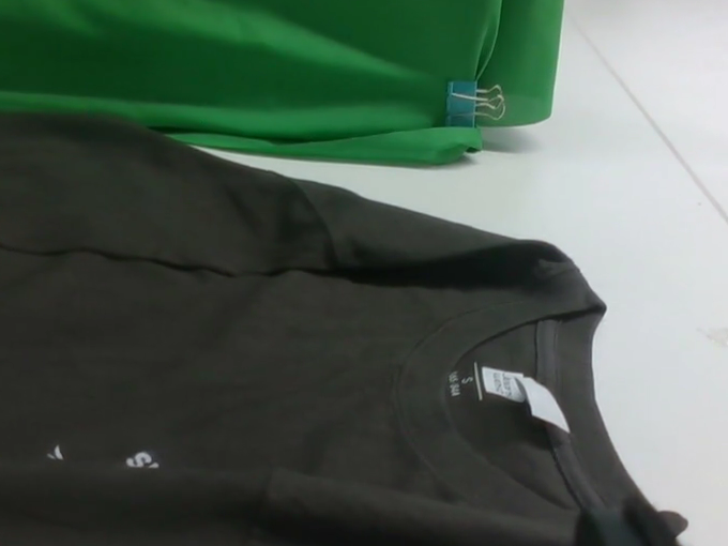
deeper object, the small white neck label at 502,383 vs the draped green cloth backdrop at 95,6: The draped green cloth backdrop
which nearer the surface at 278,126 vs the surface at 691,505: The surface at 691,505
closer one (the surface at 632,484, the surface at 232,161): The surface at 632,484
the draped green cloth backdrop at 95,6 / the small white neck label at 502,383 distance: 386 mm
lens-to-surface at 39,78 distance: 671 mm
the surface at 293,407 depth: 424 mm
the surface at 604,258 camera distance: 594 mm
